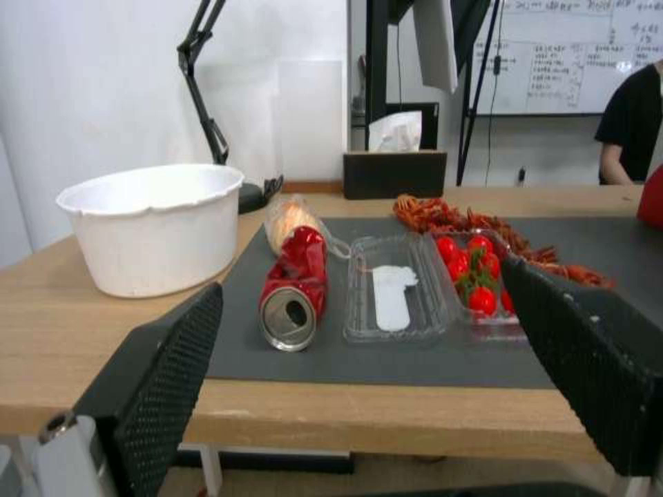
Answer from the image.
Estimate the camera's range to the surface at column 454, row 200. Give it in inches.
Roughly 30.3 in.
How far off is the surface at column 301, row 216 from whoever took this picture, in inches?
Roughly 19.8 in.
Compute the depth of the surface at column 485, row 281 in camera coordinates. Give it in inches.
Roughly 15.2 in.
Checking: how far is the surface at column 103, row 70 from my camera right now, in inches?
Roughly 34.5 in.
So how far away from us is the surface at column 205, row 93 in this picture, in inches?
Roughly 34.4 in.
